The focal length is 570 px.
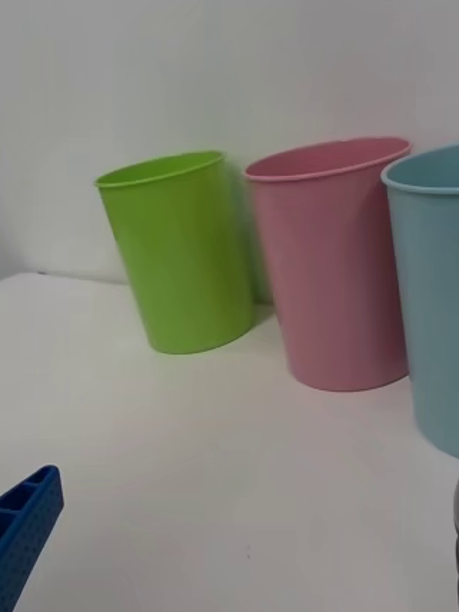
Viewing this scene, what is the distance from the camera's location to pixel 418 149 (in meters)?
0.566

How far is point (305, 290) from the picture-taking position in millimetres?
526

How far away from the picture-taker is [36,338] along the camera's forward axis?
87.0cm

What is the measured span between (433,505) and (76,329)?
2.012 ft

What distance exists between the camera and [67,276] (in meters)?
1.121

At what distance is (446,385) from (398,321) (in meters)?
0.124

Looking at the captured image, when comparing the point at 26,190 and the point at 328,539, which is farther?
the point at 26,190

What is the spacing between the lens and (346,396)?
551 mm

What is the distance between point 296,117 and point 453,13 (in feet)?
0.656

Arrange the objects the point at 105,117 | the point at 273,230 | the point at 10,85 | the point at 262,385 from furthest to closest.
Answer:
the point at 10,85
the point at 105,117
the point at 262,385
the point at 273,230

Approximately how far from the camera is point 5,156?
1.062m

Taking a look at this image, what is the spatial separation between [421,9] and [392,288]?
258 mm

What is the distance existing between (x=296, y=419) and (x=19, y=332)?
0.544 meters

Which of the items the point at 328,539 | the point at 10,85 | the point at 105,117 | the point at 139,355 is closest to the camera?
the point at 328,539

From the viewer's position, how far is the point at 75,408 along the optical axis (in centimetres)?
64.7

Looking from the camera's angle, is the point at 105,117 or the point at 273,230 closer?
the point at 273,230

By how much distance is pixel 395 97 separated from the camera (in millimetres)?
558

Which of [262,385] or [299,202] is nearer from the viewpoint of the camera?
[299,202]

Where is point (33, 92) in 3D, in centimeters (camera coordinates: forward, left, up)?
(92.3, 31.2, 34.2)

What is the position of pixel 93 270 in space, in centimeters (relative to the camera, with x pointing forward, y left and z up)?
(105.1, 24.7, 6.4)

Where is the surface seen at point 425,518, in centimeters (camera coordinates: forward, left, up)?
(39.0, -14.0, -15.2)

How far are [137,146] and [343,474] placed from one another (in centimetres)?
57.3

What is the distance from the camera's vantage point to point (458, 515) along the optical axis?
237mm
